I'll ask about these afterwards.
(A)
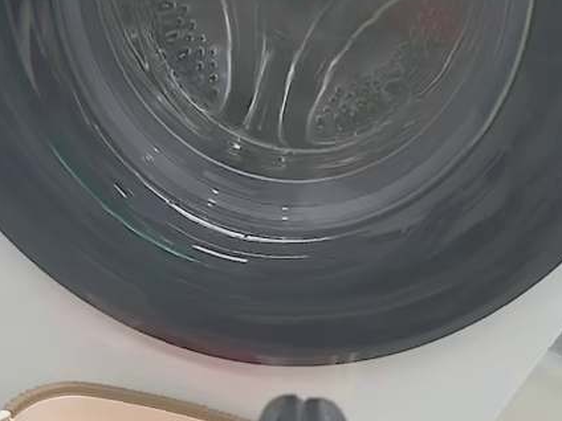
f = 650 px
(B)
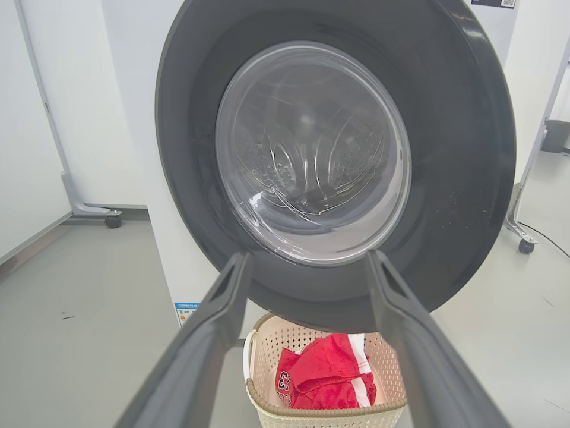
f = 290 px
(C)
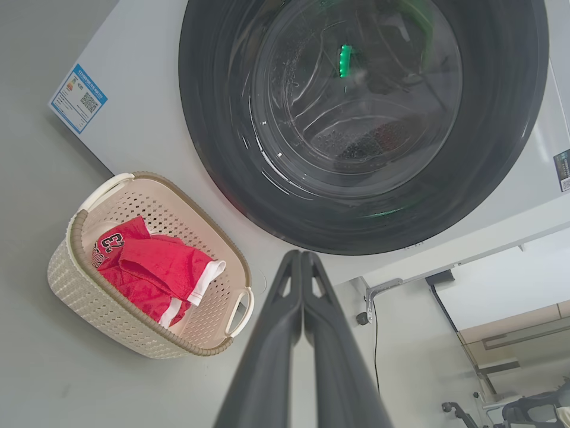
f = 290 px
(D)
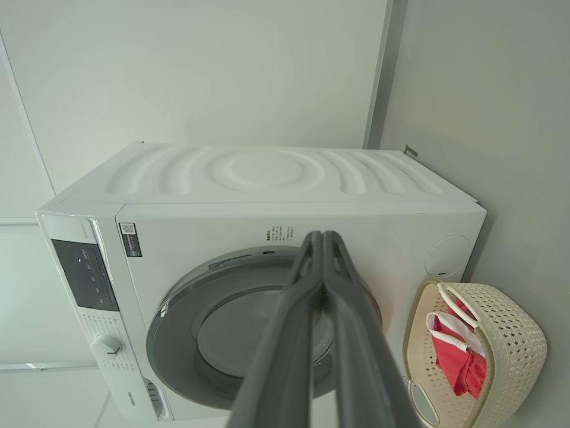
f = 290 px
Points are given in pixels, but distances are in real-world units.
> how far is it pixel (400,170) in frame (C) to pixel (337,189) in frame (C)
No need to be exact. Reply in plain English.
Roughly 11 centimeters in a straight line.
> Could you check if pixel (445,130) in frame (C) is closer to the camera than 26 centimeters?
No.
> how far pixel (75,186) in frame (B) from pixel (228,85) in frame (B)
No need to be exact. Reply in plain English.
Just about 97 centimeters.
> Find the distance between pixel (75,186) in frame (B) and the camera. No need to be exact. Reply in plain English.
Somewhere near 112 centimeters.
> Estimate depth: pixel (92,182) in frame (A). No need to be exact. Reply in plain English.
Somewhere near 47 centimeters.
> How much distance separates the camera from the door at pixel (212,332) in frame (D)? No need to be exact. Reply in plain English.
About 63 centimeters from the camera.
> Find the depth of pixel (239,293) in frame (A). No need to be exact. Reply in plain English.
The depth is 48 centimeters.
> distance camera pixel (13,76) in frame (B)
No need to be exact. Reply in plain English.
About 88 centimeters.
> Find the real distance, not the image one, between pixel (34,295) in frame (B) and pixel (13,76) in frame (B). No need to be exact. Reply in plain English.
They're about 64 centimeters apart.
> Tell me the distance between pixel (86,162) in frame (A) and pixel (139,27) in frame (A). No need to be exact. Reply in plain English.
Around 10 centimeters.
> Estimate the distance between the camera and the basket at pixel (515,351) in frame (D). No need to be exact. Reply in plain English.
I'd estimate 39 centimeters.
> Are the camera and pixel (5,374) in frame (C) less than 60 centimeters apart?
Yes.
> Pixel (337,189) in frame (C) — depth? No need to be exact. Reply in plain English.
Approximately 50 centimeters.
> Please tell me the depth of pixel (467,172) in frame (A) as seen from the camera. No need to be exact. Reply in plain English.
The camera is 47 centimeters from pixel (467,172) in frame (A).
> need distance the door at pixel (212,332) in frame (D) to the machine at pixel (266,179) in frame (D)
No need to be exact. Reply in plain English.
~36 centimeters
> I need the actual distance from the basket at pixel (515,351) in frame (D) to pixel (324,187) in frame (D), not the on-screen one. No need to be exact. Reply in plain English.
It comes to 44 centimeters.
